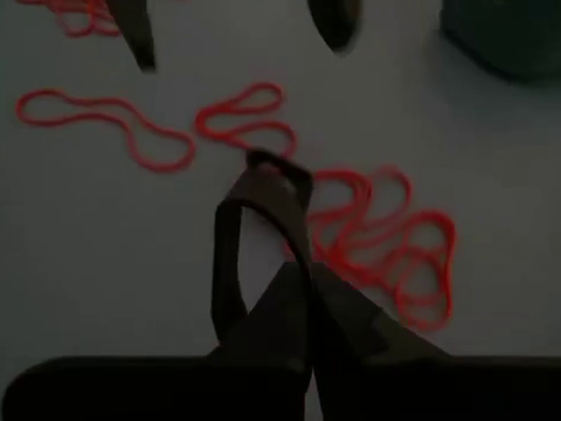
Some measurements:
Depth estimate for the spot at column 73, row 172, please.
=> 240 mm
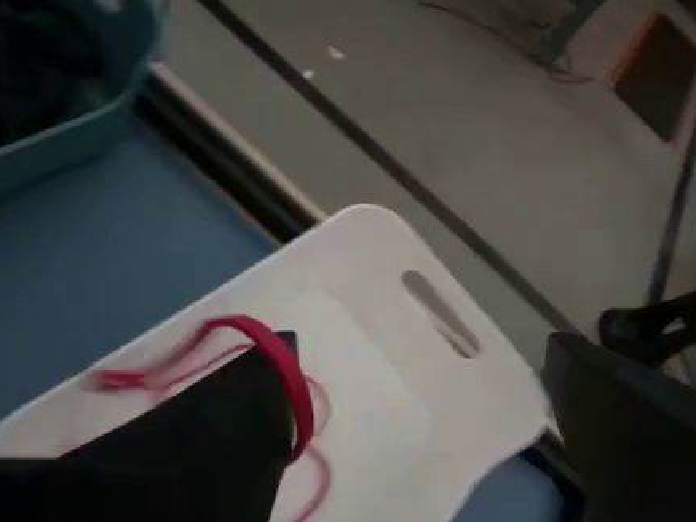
Depth estimate for the spot at column 90, row 267, please.
=> 264 mm
